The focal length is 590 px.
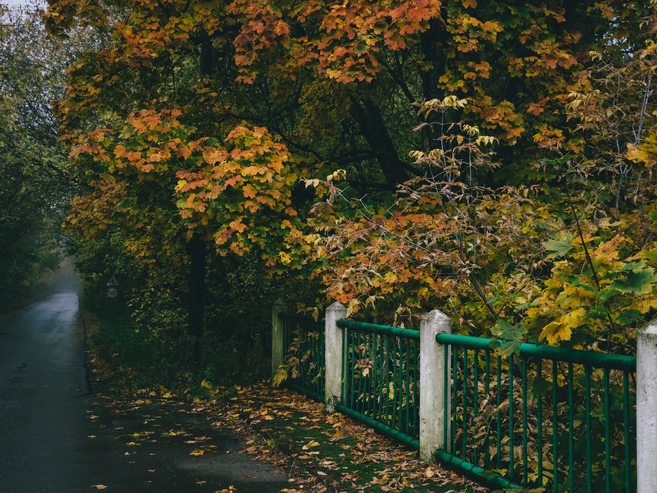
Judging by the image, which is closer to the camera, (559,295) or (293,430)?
(559,295)

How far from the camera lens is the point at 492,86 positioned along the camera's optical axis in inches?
430

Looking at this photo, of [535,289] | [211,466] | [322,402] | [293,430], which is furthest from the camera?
[322,402]

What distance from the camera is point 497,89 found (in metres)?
11.2

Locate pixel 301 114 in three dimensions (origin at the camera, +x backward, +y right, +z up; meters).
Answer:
(-14.47, -0.65, 3.19)

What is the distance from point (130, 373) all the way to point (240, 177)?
7138mm

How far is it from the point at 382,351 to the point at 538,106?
4465 mm

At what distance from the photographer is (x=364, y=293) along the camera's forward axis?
7310 millimetres

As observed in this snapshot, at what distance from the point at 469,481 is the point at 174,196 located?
584cm

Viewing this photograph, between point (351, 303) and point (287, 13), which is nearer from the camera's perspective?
point (351, 303)

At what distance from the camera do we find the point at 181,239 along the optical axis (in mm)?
11191

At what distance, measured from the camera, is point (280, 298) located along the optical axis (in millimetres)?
10047

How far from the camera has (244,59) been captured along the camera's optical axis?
28.2 feet

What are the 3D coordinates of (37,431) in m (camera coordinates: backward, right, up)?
(-7.54, -3.75, -2.38)

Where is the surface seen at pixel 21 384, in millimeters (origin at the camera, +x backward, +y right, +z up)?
(-11836, -6193, -2789)

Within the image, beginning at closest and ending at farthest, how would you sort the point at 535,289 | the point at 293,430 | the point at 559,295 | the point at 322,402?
the point at 559,295
the point at 535,289
the point at 293,430
the point at 322,402

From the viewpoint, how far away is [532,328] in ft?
12.4

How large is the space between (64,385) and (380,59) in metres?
8.70

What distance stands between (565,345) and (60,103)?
8.64 m

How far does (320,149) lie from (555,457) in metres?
9.85

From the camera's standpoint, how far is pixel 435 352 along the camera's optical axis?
18.0ft

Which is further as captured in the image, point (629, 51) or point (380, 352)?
point (629, 51)

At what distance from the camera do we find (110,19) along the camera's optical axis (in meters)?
17.4
